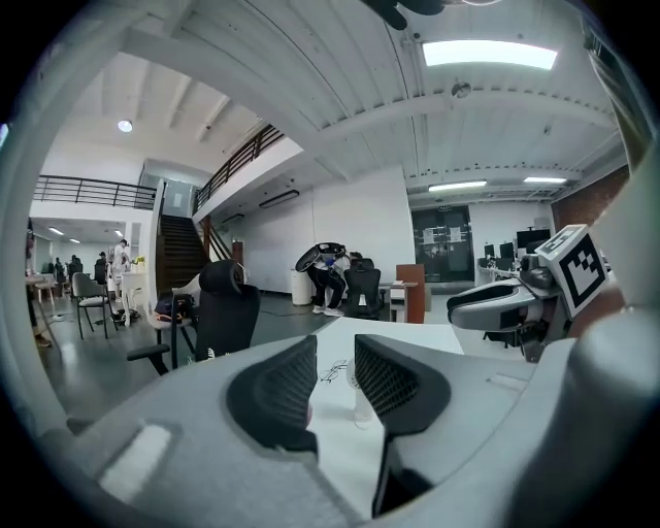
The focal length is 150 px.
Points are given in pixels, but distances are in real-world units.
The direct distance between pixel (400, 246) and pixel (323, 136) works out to 7.1 feet.
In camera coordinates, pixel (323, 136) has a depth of 5.8 feet.
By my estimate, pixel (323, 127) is 5.6 feet from the camera.
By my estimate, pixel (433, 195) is 11.2 feet from the camera.
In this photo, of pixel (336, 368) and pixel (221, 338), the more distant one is pixel (221, 338).
